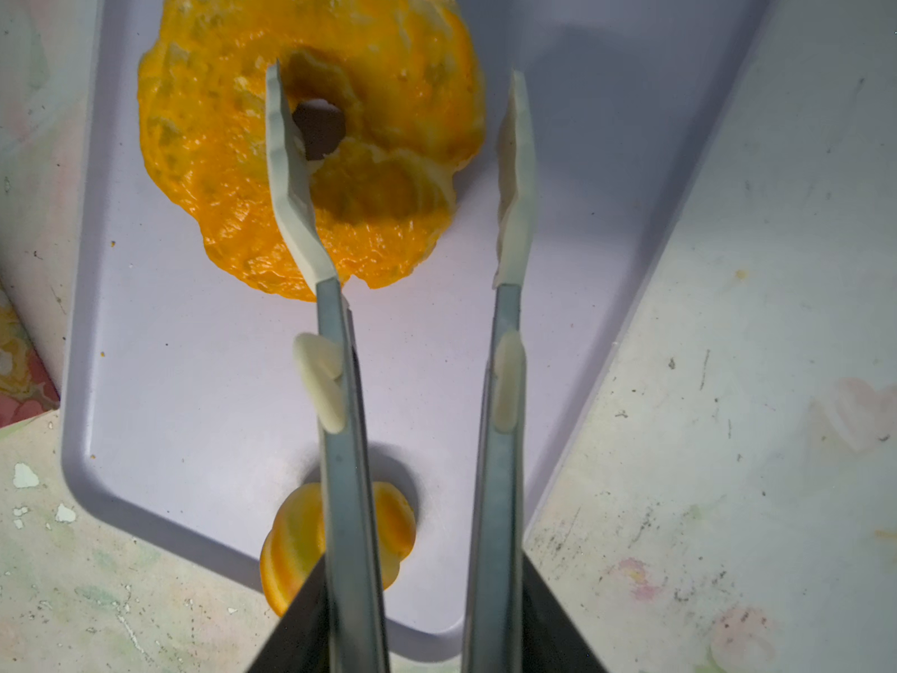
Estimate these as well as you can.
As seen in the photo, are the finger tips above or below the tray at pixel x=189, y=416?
below
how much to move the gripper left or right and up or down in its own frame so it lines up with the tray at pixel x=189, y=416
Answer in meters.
0.13 m to the left; 0.04 m down
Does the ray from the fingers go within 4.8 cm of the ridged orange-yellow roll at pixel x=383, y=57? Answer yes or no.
no
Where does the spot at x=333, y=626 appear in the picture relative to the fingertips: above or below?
below
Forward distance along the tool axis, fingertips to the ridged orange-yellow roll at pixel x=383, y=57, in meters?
0.09 m
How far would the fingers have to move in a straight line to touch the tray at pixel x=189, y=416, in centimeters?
19 cm
